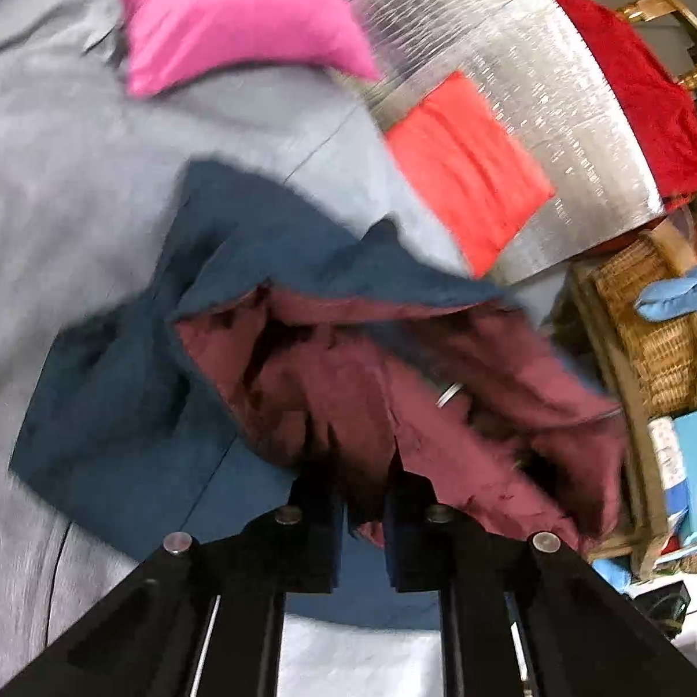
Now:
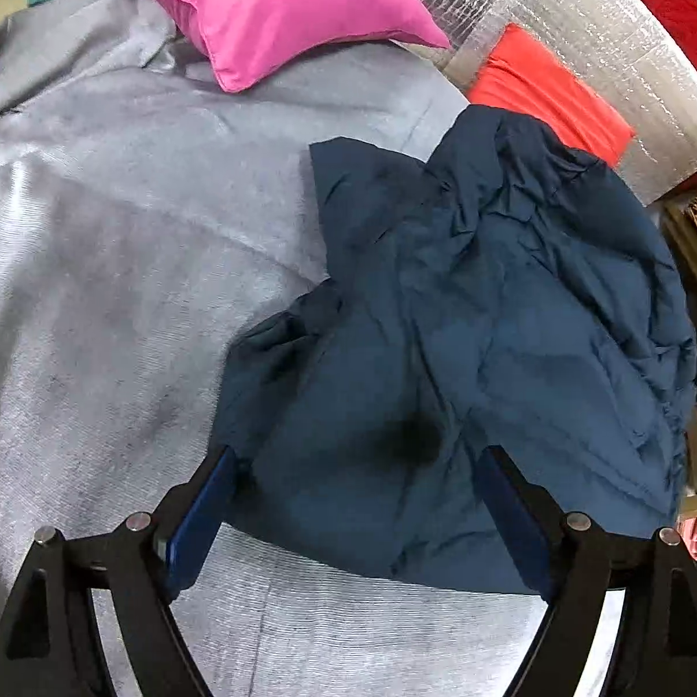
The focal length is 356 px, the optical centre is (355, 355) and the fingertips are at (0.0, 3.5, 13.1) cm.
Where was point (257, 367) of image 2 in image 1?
[74, 354]
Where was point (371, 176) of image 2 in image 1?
[219, 199]
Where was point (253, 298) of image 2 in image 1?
[93, 291]
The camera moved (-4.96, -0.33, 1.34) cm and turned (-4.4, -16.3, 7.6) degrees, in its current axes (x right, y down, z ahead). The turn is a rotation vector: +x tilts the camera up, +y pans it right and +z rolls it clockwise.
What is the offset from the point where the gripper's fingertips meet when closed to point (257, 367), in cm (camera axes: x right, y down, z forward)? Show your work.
Match in image 1: (74, 354)
Lens distortion: too large to triangulate
Depth by eye ~ 15.3 cm
Right of the camera = (x - centre x) * depth / focal length = (257 - 355) * 15.3 / 356 = -4.2 cm
Down from the camera = (y - centre y) * depth / focal length = (367 - 355) * 15.3 / 356 = 0.5 cm
From the fingertips = (right, down, depth) - fingertips = (-4.2, 0.5, 15.3) - (0.0, 3.5, 13.1) = (-4.2, -3.0, 2.2) cm
Between the fingers? no
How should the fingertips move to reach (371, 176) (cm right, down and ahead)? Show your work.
Match in image 1: (219, 199)
Lens distortion: too large to triangulate
Depth by eye ~ 20.8 cm
Right of the camera ~ 1.0 cm
Down from the camera ~ -11.5 cm
From the fingertips = (right, down, depth) - fingertips = (1.0, -11.5, 20.8) - (0.0, 3.5, 13.1) = (1.0, -15.0, 7.7) cm
Between the fingers? no
